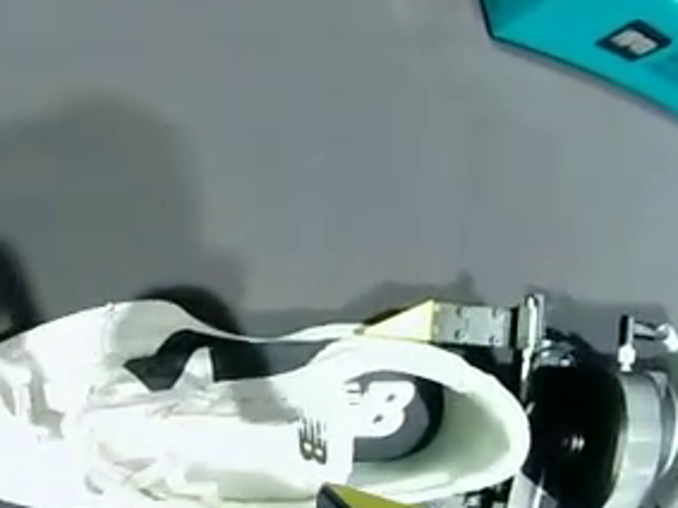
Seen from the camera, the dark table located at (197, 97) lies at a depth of 287 millimeters.
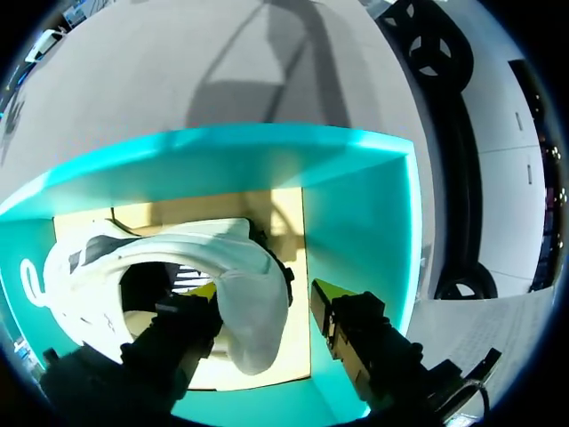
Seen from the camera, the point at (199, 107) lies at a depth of 170 millimeters.
